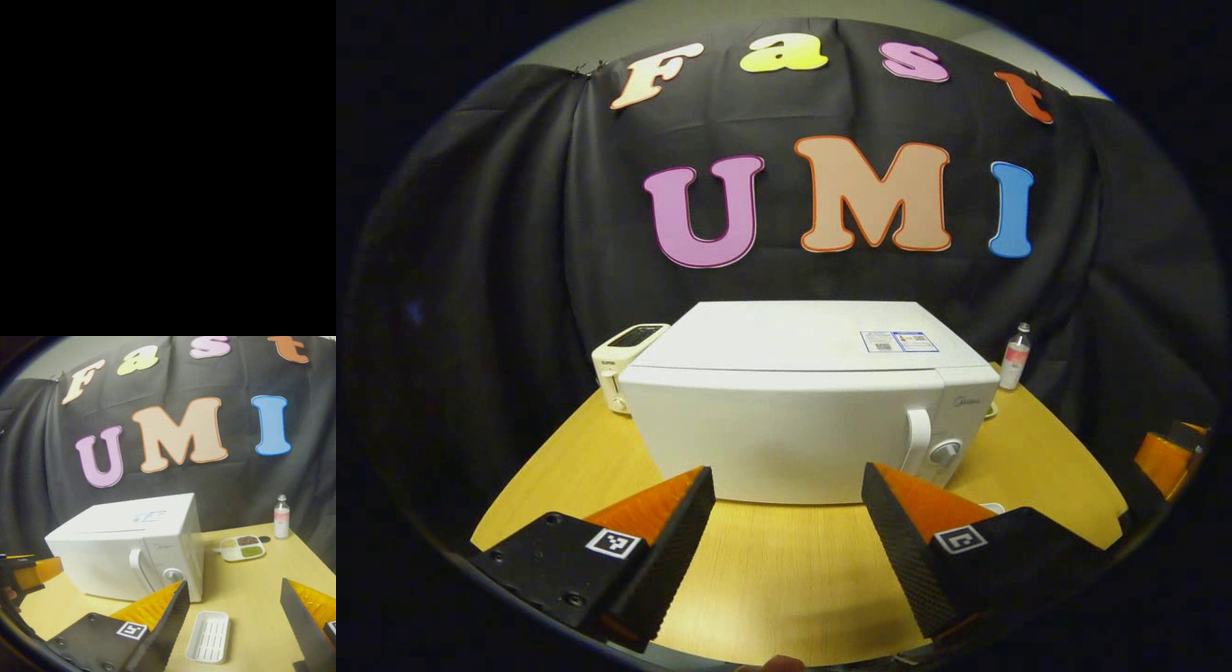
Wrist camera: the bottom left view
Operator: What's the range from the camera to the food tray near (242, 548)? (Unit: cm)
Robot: Around 59 cm
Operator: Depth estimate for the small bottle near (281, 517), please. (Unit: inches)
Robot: Around 22 in
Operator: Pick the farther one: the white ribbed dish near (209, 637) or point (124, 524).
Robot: Point (124, 524)
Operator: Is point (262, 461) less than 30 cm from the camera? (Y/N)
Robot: N
